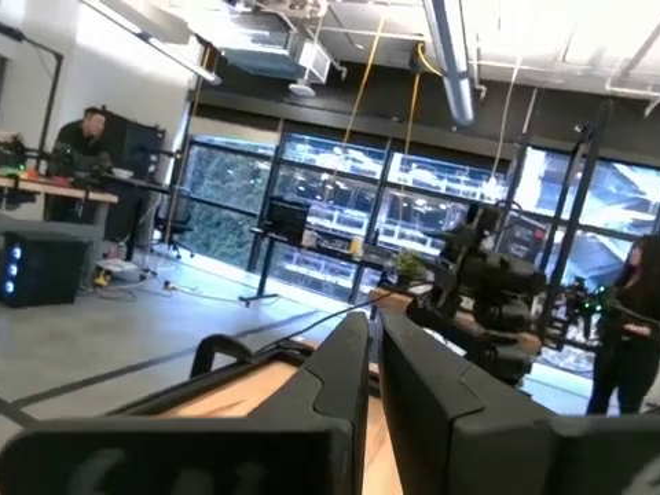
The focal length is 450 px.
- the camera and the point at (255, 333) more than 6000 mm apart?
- No
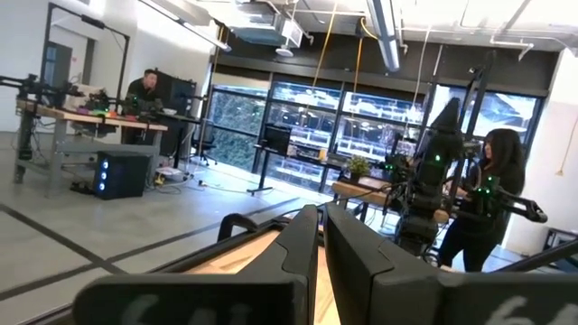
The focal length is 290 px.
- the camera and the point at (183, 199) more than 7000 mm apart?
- No
